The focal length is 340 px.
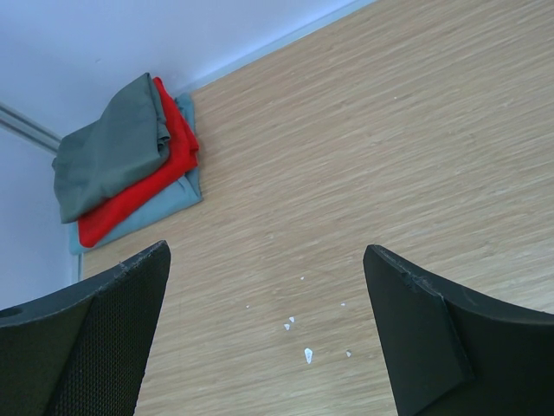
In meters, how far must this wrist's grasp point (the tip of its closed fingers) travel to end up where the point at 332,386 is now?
0.294

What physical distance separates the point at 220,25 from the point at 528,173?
488 millimetres

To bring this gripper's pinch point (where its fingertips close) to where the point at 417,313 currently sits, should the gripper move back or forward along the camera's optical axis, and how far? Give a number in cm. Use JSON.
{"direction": "back", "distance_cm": 5.2}

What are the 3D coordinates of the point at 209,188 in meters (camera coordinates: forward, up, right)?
(0.528, 0.033, -0.107)

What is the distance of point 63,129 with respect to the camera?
67.7cm

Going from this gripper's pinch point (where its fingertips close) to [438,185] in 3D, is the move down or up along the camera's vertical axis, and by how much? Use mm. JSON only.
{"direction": "up", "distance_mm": 48}

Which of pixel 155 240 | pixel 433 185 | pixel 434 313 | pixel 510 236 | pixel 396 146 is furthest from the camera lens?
pixel 155 240

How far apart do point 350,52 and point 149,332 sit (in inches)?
20.29

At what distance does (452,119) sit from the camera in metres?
0.428

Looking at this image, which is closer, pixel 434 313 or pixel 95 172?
pixel 434 313

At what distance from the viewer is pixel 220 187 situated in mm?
521

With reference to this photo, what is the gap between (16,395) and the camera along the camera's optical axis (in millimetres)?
62

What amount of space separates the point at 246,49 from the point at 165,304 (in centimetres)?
44.5

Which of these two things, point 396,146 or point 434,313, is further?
point 396,146

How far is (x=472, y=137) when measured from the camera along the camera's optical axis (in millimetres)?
411

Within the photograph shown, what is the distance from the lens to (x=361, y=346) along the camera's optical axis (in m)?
0.378

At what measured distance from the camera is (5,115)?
1.953 feet

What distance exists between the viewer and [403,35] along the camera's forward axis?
1.631ft

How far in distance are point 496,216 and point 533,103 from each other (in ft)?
0.489

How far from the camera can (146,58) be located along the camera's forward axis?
575mm

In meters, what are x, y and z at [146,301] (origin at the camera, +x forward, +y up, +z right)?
(0.119, -0.032, -0.046)

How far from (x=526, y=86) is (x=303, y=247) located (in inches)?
13.25

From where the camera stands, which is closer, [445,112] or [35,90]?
[445,112]

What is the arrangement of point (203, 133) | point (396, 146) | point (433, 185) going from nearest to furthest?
1. point (433, 185)
2. point (396, 146)
3. point (203, 133)

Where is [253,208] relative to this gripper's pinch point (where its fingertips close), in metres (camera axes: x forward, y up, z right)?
(0.338, 0.020, -0.032)

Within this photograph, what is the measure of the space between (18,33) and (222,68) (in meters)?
0.304

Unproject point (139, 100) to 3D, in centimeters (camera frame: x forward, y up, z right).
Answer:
(52.3, 16.8, -21.4)
